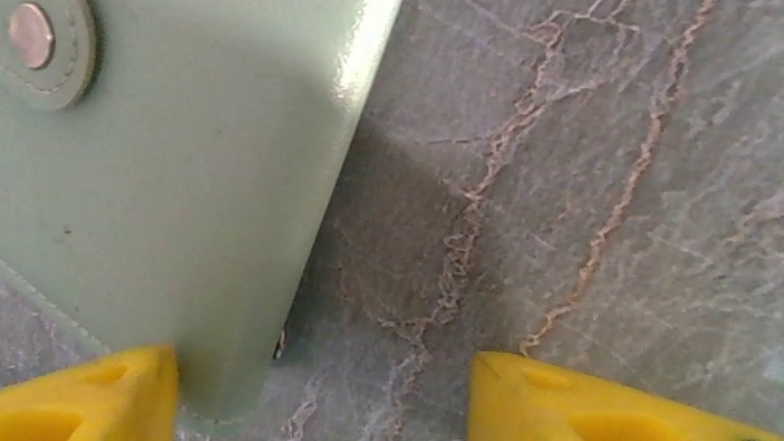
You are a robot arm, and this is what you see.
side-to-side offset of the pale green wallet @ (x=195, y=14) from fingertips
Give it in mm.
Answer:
Left 18 millimeters
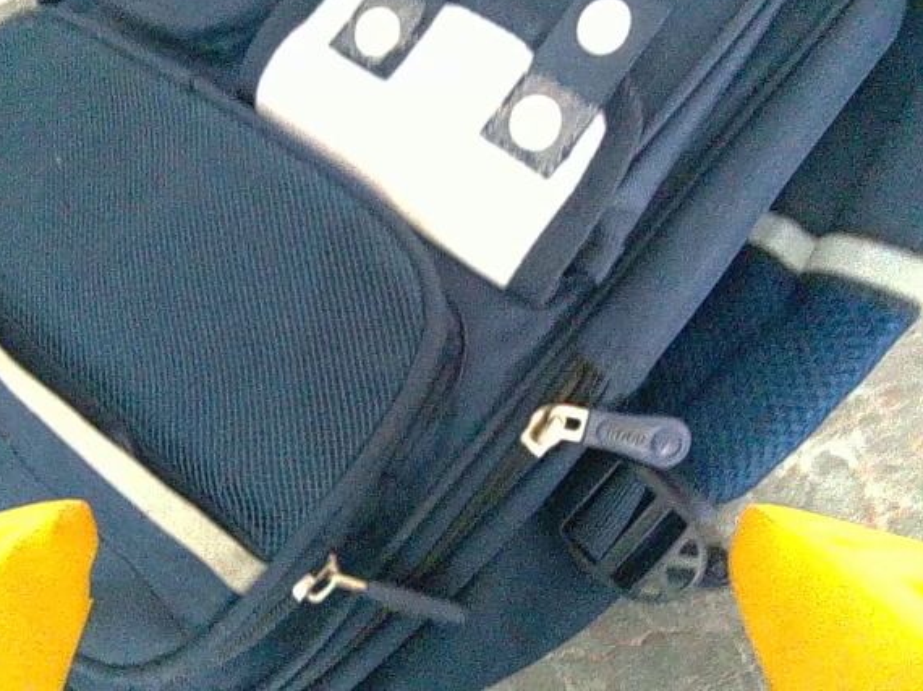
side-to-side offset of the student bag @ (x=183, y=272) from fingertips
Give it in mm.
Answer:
Left 69 millimeters
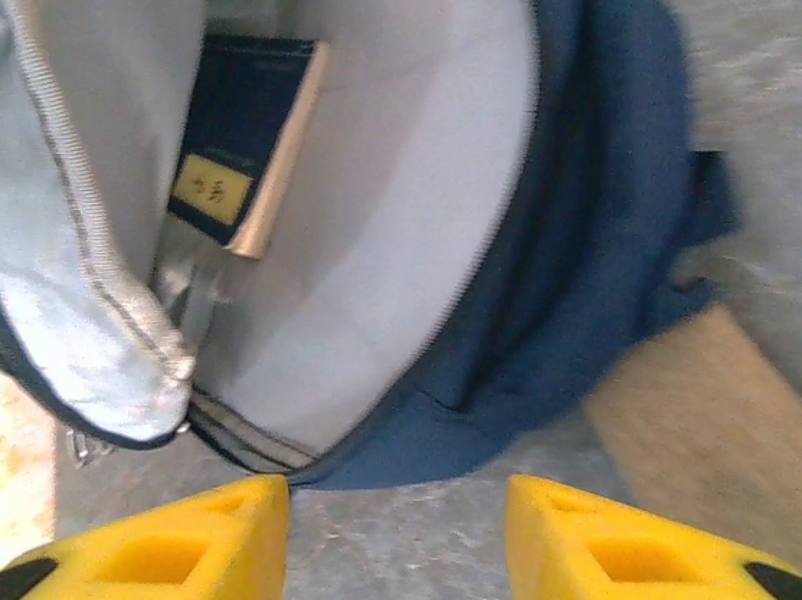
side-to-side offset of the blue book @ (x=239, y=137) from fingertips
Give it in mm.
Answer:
Left 90 millimeters
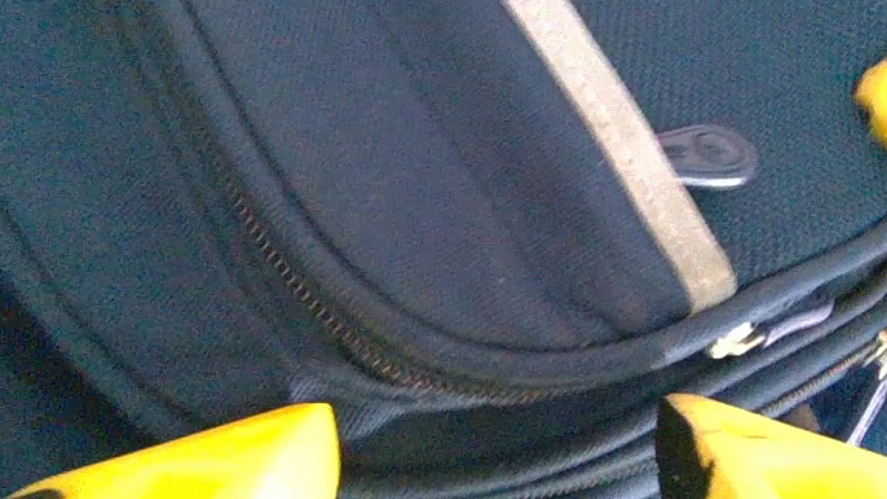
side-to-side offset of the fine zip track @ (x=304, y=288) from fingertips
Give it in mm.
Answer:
Left 31 millimeters
